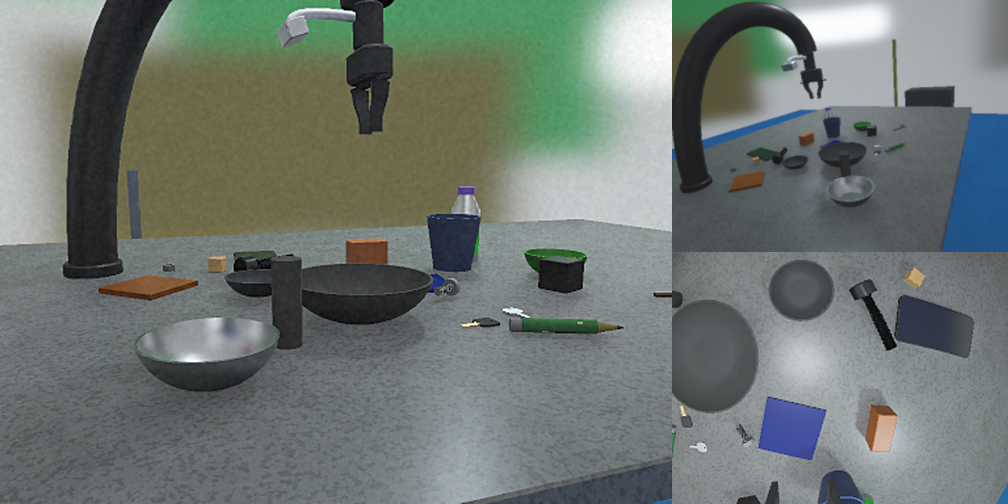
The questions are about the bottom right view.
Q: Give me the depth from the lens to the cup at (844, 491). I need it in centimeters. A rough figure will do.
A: 31 cm
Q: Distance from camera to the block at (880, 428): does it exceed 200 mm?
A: Yes
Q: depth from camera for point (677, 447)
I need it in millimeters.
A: 333 mm
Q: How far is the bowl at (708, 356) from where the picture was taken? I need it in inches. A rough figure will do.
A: 12 in
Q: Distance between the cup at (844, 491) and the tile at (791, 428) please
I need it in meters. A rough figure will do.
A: 0.14 m
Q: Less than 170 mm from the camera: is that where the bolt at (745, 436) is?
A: No
